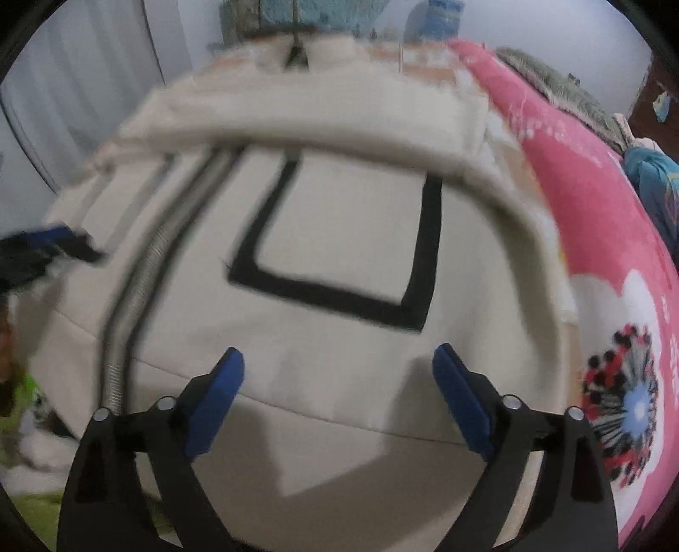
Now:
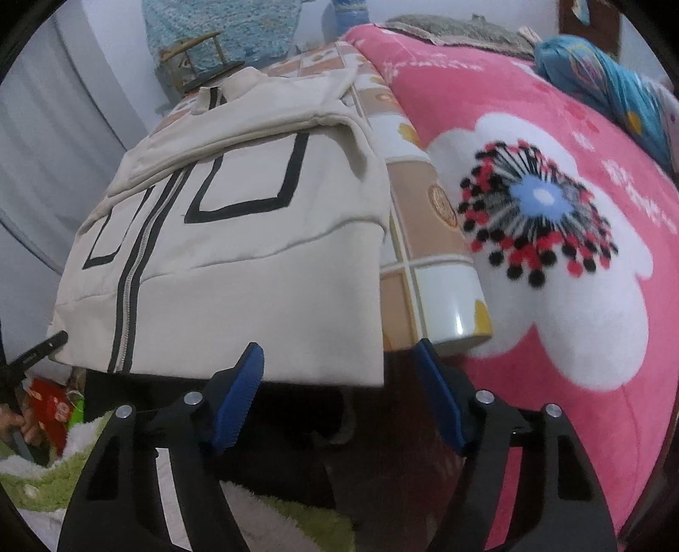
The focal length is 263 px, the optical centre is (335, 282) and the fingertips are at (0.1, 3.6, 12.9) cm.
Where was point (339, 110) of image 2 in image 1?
[498, 178]
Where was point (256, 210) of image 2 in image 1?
[362, 313]
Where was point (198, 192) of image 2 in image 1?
[254, 217]
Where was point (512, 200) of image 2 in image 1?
[622, 411]
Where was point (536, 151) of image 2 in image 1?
[649, 346]
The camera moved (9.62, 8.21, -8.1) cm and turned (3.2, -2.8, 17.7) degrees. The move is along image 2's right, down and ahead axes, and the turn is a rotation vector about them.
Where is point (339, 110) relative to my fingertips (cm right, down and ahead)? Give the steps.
In image 1: (498, 178)
Lens distortion: too large to triangulate
Estimated depth: about 23.4 cm
Right of the camera: about 0.4 cm
Down from the camera: about -18.1 cm
From the fingertips = (right, down, depth) - fingertips = (0.4, -18.1, 23.4) - (0.1, 3.6, 12.9) = (0.3, -21.7, 10.5) cm
Between the fingers? no
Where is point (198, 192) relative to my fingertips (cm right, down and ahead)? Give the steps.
In image 1: (254, 217)
Lens distortion: too large to triangulate
Estimated depth: about 25.0 cm
Right of the camera: about -15.2 cm
Down from the camera: about -10.0 cm
From the fingertips = (right, down, depth) - fingertips = (-15.2, -10.0, 25.0) - (0.1, 3.6, 12.9) = (-15.3, -13.6, 12.1) cm
Between the fingers? no
